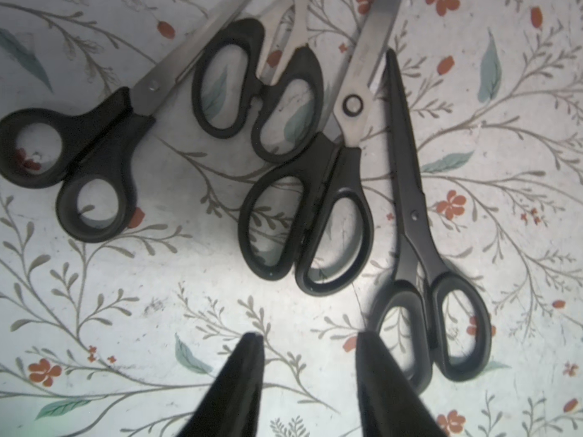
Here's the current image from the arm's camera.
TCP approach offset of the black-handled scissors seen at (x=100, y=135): 5.8 centimeters
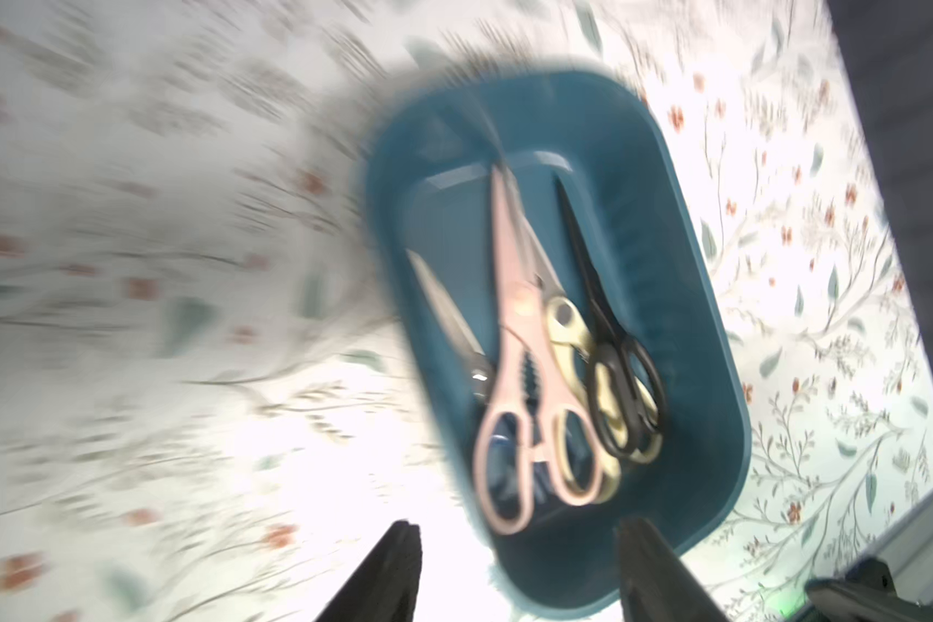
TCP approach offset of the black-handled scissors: 14.2 centimeters
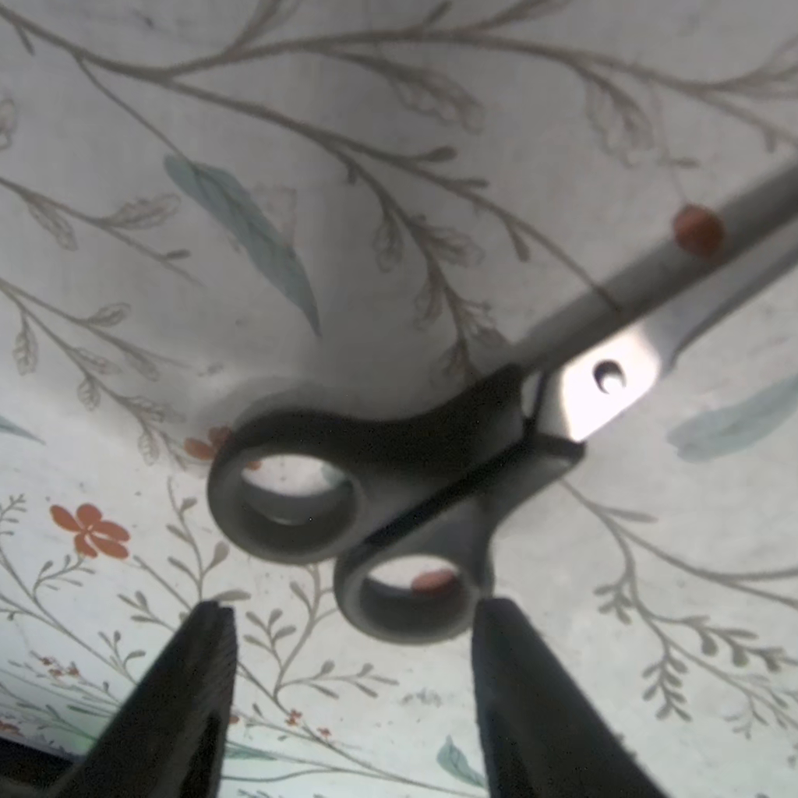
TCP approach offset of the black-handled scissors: 0.6 centimeters
